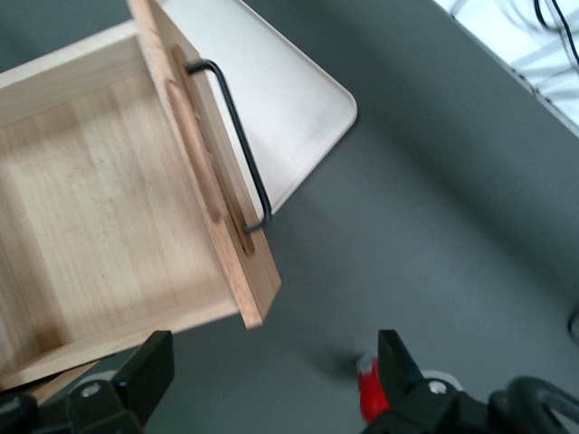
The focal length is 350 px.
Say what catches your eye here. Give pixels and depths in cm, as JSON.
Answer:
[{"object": "drawer", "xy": [99, 181], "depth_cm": 39.4}]

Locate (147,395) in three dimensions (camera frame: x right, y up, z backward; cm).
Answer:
(-5.0, -6.0, -11.7)

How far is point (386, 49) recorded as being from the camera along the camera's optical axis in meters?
0.546

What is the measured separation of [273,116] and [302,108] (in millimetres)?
49

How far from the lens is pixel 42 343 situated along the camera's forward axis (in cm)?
40.7

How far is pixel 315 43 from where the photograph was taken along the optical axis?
1.826 feet

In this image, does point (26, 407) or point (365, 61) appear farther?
point (365, 61)

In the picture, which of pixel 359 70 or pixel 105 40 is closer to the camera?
pixel 105 40

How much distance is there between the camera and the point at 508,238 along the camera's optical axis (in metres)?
0.551

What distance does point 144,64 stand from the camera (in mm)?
364

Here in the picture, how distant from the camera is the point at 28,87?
0.345m

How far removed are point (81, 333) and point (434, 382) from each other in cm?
42.9

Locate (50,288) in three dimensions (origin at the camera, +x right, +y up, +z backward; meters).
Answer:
(-0.287, -0.084, -0.406)

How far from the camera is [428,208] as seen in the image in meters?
0.560

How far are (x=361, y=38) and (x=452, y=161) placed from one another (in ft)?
0.796

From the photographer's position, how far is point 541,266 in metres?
0.549

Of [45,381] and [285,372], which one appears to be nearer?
[45,381]

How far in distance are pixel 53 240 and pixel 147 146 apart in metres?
0.158
